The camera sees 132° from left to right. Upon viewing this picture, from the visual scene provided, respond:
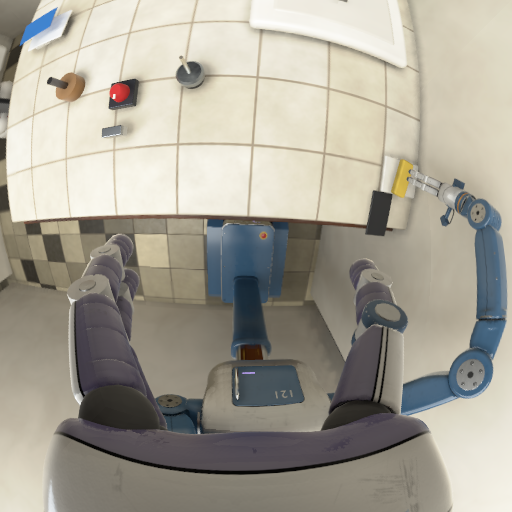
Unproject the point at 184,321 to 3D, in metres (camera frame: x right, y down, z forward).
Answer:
(-0.543, 0.498, 1.587)

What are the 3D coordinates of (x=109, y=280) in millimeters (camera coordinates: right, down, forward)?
(-58, 10, 75)

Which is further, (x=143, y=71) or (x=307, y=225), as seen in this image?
(x=307, y=225)

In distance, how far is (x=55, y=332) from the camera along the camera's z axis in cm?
117.0

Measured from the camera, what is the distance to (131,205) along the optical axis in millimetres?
626

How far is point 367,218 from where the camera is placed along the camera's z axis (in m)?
0.703

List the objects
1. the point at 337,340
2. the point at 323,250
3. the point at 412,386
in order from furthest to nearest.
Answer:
the point at 323,250, the point at 337,340, the point at 412,386

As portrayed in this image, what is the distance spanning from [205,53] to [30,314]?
2359 millimetres

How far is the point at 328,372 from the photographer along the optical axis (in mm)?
1208

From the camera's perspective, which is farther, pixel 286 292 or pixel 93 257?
pixel 286 292

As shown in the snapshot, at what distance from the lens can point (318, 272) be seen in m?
1.685

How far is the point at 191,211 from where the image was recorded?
65.3 centimetres

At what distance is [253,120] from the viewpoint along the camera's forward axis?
0.561 m

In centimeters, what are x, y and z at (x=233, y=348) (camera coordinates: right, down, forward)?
(-9.4, 38.8, 87.7)

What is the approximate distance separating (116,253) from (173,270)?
1695 mm

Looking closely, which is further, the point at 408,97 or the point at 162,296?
the point at 162,296

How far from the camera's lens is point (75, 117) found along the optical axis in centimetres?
47.7

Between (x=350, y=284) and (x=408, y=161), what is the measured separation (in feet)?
2.443

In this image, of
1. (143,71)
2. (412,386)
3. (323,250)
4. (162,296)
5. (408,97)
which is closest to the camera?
(412,386)

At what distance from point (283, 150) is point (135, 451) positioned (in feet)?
2.233

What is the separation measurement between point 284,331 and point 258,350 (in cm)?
78.0

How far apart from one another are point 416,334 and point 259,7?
1.200 metres

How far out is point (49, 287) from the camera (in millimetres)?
1645
